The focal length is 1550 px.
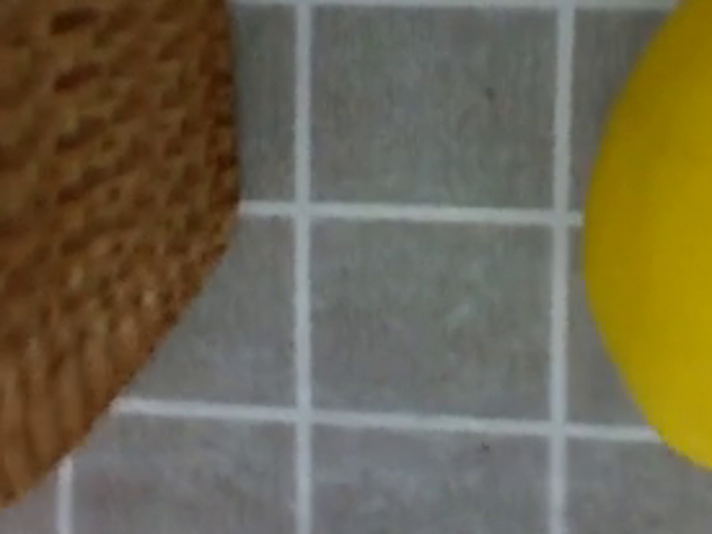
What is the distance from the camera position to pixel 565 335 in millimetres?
302

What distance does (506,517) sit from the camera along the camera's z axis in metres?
0.310

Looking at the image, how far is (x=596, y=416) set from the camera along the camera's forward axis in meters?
0.302

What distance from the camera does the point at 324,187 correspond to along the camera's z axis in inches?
11.97

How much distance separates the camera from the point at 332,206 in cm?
30.5
